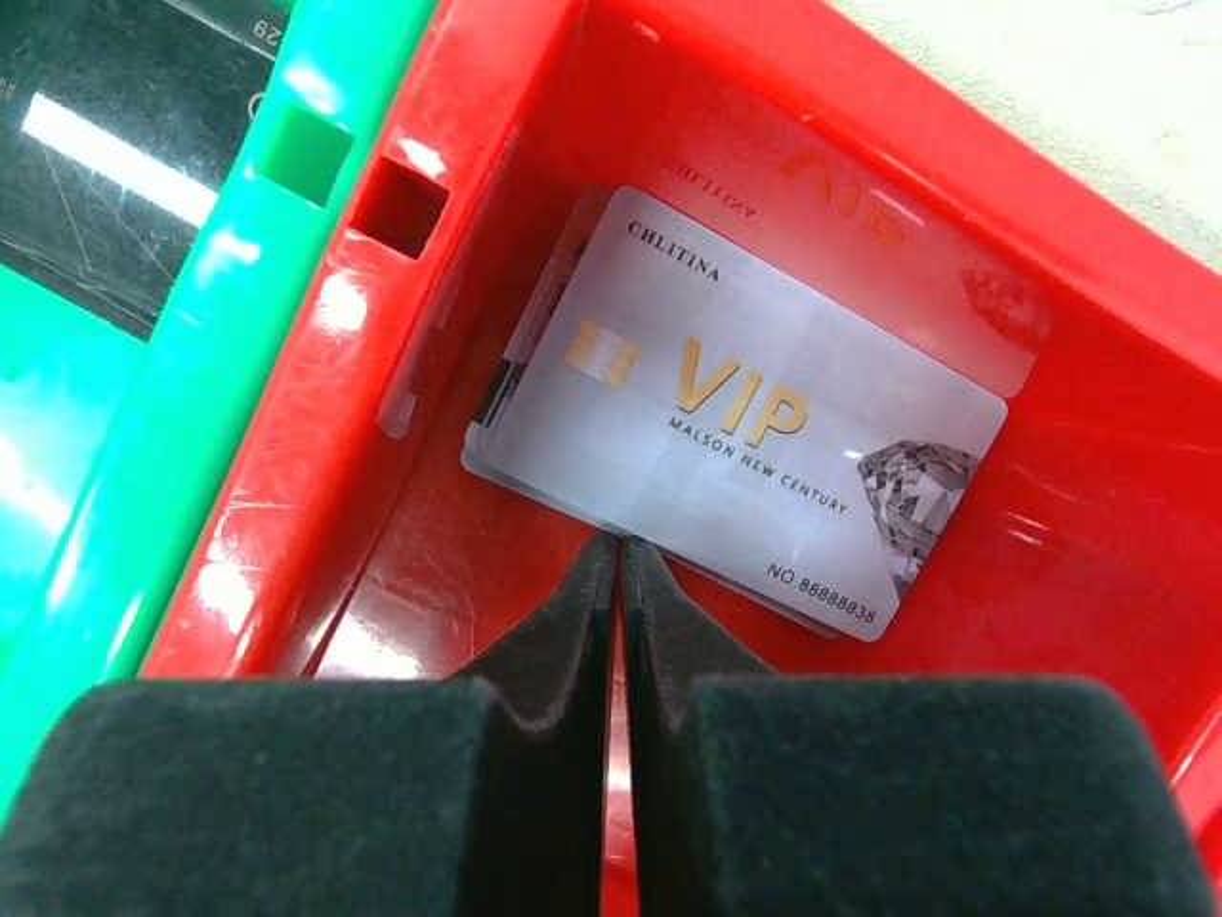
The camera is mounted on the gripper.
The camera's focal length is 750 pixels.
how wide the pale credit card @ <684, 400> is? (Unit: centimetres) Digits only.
5.4
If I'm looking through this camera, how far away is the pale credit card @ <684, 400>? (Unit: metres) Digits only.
0.135
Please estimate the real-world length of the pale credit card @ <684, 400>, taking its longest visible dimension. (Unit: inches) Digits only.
3.5
